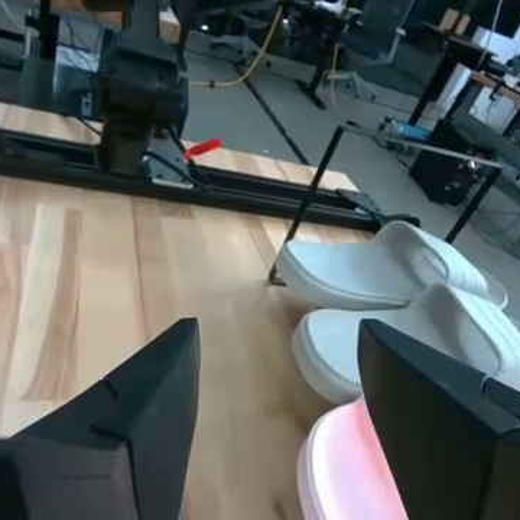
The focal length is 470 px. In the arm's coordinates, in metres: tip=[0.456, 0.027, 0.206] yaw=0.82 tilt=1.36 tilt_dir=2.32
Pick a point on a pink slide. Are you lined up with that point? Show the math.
Pink slide: pixel (348, 462)
Spot straight below the gripper: below the picture
Offset right in the picture ~ 0.100 m
Offset up in the picture ~ 0.081 m
Picture right, in the arm's axes = (cos(yaw), sin(yaw)) = (cos(0.82), sin(0.82)) = (0.682, 0.731)
Picture up, in the arm's axes = (-sin(yaw), cos(yaw)) = (-0.731, 0.682)
Move = offset right * picture right + offset up * picture up = 0.100 * (0.682, 0.731) + 0.081 * (-0.731, 0.682) = (0.009, 0.128) m
Goal = tip + move = (0.456, 0.027) + (0.009, 0.128) = (0.465, 0.155) m
Length of the move = sqrt(0.009**2 + 0.128**2) = 0.128 m
Lined up (within 0.02 m)? 0.128 >= 0.02, so no
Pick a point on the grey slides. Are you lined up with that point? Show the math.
Grey slides: pixel (408, 267)
Spot straight below the gripper: below the picture
Offset right in the picture ~ 0.195 m
Offset up in the picture ~ 0.293 m
Picture right, in the arm's axes = (cos(yaw), sin(yaw)) = (cos(0.82), sin(0.82)) = (0.682, 0.731)
Picture up, in the arm's axes = (-sin(yaw), cos(yaw)) = (-0.731, 0.682)
Move = offset right * picture right + offset up * picture up = 0.195 * (0.682, 0.731) + 0.293 * (-0.731, 0.682) = (-0.081, 0.342) m
Goal = tip + move = (0.456, 0.027) + (-0.081, 0.342) = (0.375, 0.369) m
Length of the move = sqrt((-0.081)**2 + 0.342**2) = 0.351 m
Lined up (within 0.02 m)? 0.351 >= 0.02, so no
